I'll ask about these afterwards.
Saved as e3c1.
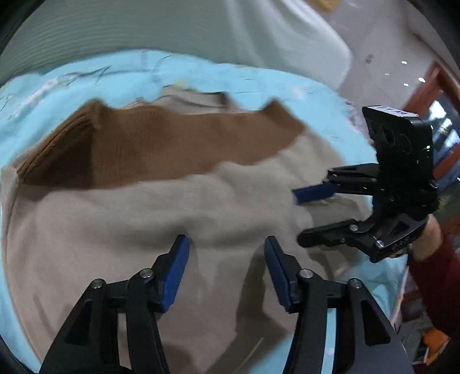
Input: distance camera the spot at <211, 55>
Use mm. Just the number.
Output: 347
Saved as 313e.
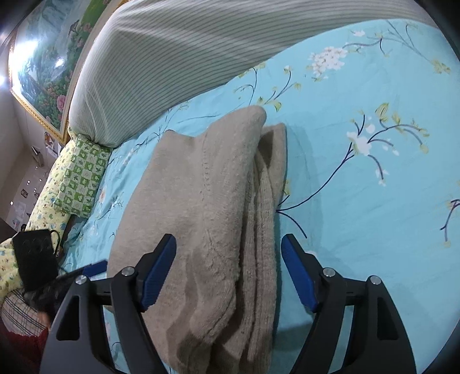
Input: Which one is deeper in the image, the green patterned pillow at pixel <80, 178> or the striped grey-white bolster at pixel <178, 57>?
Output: green patterned pillow
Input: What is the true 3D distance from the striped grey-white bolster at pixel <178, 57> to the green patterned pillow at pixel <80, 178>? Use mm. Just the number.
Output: 677
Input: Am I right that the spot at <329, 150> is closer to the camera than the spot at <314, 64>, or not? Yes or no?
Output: Yes
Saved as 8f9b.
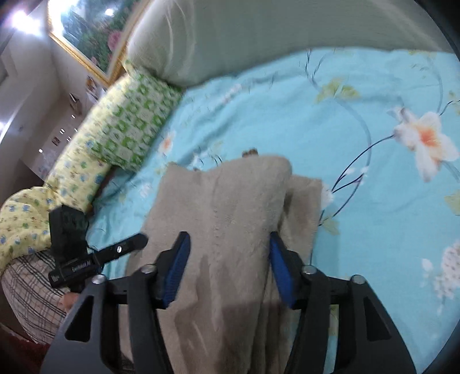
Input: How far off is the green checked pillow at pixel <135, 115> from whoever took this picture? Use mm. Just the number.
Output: 513
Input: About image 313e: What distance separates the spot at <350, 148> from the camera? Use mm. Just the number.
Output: 138
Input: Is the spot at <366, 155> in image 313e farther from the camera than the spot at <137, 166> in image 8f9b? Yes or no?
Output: No
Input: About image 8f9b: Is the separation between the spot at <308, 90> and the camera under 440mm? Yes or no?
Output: Yes
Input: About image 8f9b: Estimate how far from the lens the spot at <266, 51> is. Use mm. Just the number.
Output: 315
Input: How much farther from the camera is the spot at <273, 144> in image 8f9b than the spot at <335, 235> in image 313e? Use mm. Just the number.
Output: 127
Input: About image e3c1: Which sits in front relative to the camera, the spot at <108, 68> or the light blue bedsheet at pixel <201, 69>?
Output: spot at <108, 68>
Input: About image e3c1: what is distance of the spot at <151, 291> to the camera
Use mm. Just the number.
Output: 65
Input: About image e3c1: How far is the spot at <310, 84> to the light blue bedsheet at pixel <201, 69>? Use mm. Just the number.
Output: 465
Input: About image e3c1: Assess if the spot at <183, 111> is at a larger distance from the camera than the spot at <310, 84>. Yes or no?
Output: No
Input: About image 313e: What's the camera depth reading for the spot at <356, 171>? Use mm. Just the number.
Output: 127
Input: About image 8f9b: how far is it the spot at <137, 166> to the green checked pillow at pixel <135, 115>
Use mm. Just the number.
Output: 181
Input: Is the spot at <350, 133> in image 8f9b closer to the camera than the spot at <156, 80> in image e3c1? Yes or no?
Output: Yes
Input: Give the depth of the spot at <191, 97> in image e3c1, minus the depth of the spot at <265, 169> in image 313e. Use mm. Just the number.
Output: 71
